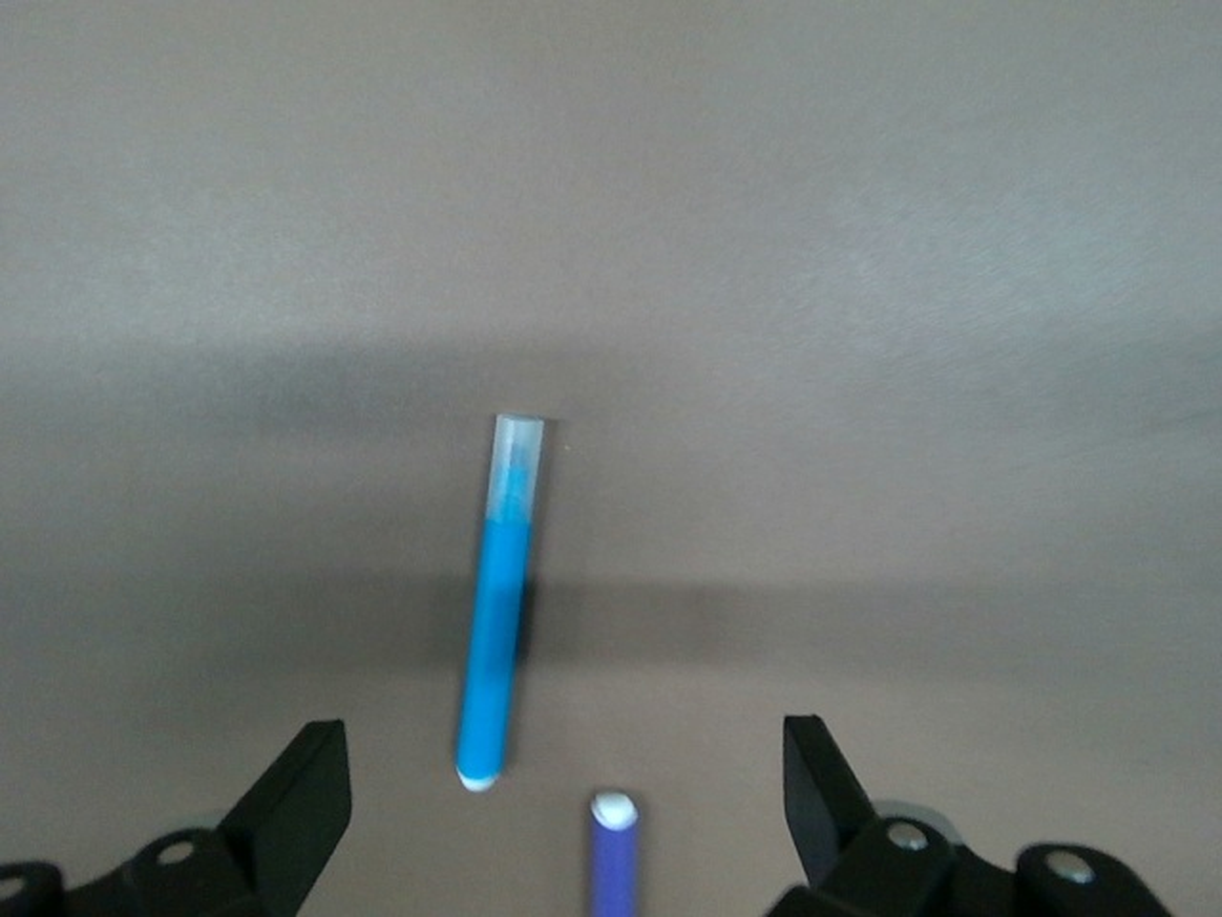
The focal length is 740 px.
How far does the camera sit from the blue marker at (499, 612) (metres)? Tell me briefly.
Seen from the camera, the blue marker at (499, 612) lies at a depth of 0.242 metres.
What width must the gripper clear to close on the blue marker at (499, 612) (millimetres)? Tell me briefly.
The blue marker at (499, 612) has a width of 16 millimetres.
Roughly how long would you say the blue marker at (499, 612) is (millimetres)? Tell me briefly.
The maximum extent of the blue marker at (499, 612) is roughly 132 millimetres.
